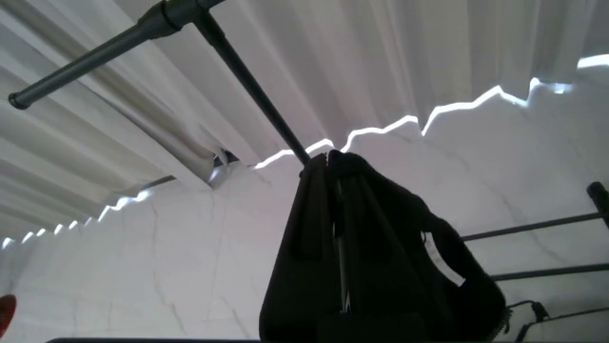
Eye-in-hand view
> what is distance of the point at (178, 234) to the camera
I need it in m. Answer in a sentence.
Measured from the camera, the point at (178, 234) is 1.76 meters away.
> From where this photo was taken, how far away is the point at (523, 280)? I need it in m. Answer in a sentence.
Looking through the camera, the point at (523, 280) is about 1.00 meters away.
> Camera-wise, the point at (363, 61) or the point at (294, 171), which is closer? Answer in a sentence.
Of the point at (363, 61) and the point at (294, 171), the one in front from the camera's view is the point at (363, 61).
